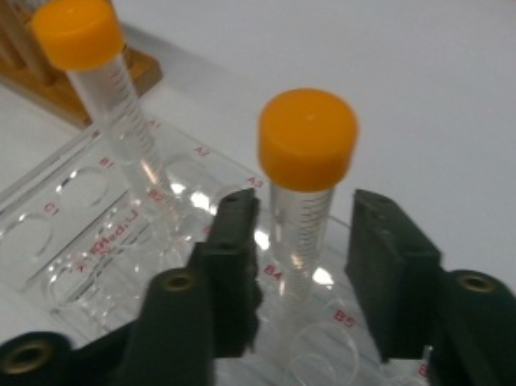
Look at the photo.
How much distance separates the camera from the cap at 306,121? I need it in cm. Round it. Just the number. 8
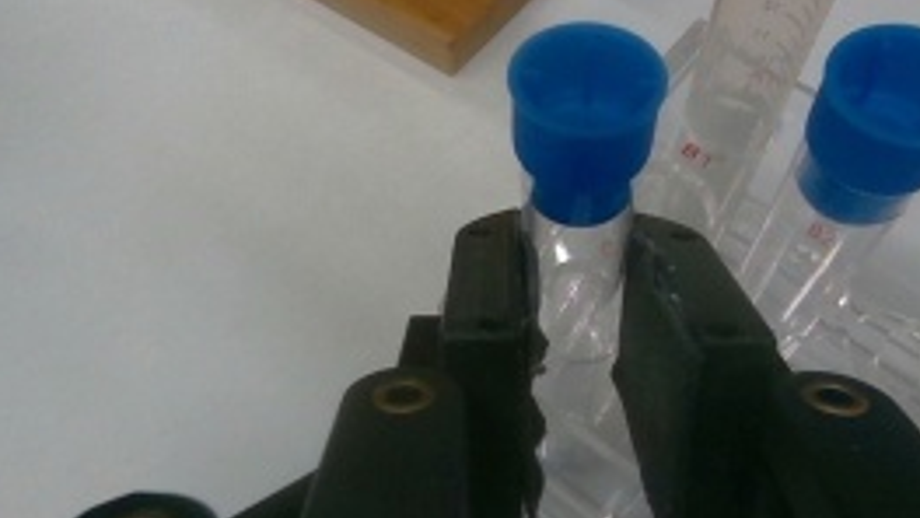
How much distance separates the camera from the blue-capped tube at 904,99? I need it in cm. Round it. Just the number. 8
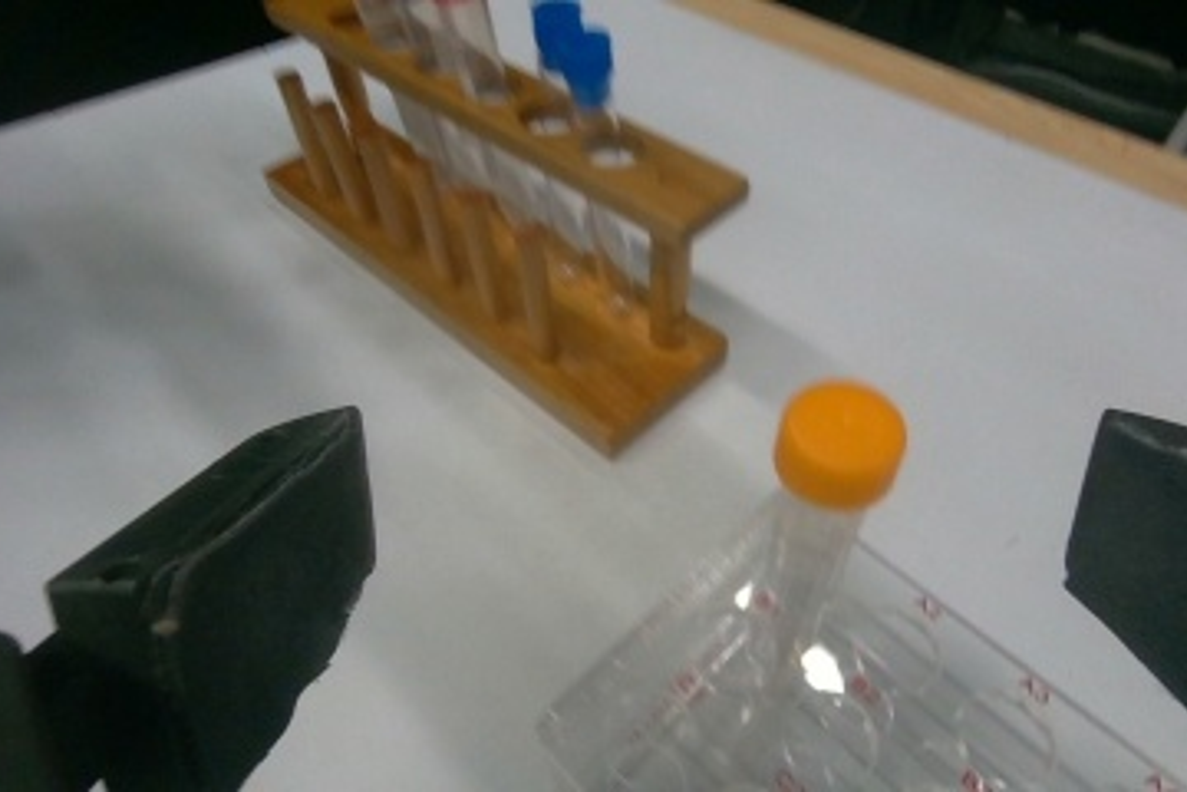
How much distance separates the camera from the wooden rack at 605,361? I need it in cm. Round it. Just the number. 27
